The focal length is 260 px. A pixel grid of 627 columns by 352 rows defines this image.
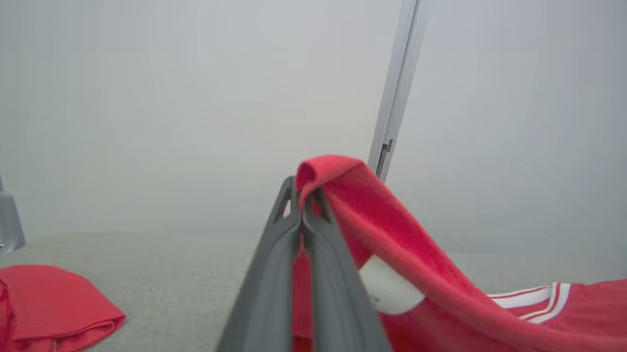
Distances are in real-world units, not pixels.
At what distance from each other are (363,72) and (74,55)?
2.198ft

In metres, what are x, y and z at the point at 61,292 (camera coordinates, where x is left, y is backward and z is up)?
(0.248, -0.237, -0.116)

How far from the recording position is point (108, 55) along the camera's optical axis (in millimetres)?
545

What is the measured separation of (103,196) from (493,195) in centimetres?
109.2

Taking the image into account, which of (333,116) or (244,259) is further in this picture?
(333,116)

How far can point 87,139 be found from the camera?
23.78 inches

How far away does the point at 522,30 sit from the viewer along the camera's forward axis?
23.79 inches

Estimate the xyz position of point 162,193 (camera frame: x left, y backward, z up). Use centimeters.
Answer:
(39.9, -66.5, -4.6)

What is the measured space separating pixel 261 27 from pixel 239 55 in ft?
0.27

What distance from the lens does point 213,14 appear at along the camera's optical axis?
1.770ft

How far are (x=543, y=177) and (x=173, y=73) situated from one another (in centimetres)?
103.6

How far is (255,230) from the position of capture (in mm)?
719

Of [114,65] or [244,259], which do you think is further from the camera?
[114,65]

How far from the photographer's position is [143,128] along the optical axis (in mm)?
606

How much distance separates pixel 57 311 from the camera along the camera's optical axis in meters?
0.22

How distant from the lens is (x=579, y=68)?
0.64 meters

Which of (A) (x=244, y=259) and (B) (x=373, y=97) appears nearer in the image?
(A) (x=244, y=259)

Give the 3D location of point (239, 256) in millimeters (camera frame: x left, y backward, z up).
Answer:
(108, -377, -119)

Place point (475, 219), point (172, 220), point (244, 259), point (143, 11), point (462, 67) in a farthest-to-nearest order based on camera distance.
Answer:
point (475, 219) → point (172, 220) → point (462, 67) → point (143, 11) → point (244, 259)

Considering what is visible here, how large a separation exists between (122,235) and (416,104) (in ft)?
2.25

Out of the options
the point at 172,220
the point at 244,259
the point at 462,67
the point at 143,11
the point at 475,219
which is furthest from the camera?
the point at 475,219

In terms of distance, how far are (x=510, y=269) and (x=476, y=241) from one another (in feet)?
1.30

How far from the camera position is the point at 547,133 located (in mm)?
696
